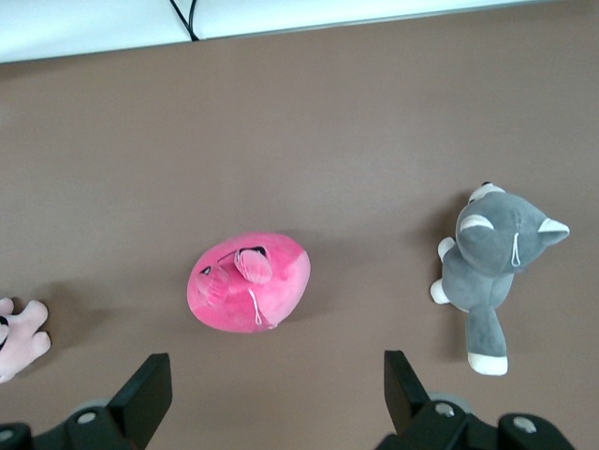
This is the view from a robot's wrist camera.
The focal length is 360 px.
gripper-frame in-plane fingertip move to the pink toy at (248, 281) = 2.2 inches to the left, then 1.9 inches down
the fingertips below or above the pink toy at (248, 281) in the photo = below
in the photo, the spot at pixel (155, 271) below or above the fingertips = above
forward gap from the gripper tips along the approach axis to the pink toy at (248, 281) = 12.0 inches
